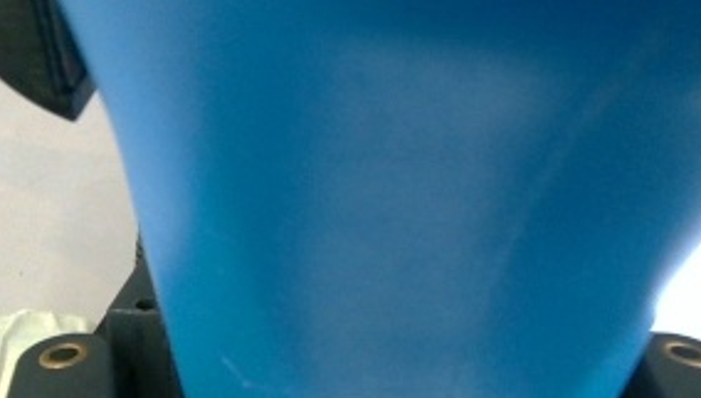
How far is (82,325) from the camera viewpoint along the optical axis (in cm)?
44.4

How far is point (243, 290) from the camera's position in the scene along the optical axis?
2.02 inches

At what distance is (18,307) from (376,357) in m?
1.03

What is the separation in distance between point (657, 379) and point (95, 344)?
74 millimetres

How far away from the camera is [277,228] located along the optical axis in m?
0.05

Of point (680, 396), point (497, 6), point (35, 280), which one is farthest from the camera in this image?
point (35, 280)

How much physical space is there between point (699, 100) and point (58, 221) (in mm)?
1148

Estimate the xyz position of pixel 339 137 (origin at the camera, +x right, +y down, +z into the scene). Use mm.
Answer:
(-1, -5, 42)

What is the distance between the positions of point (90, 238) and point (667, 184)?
1.09 meters

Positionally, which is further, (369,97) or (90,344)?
(90,344)

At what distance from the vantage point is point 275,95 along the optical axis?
41 mm

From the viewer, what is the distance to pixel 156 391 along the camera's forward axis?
0.243 feet

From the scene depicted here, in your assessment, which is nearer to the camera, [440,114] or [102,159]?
[440,114]

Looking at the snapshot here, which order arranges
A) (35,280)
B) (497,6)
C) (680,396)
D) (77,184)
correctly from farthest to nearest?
1. (77,184)
2. (35,280)
3. (680,396)
4. (497,6)

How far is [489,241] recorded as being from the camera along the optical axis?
0.05 metres

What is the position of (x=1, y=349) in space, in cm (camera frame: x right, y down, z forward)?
(-26.5, 11.4, 37.5)

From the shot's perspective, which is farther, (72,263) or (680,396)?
(72,263)

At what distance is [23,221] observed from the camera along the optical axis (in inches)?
39.54

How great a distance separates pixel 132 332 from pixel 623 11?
0.229 feet

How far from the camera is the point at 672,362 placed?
75 millimetres

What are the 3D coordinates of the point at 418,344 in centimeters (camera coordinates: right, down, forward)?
(0.7, 1.5, 5.5)

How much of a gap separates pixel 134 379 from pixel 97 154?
3.937 feet

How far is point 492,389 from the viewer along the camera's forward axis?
60 mm
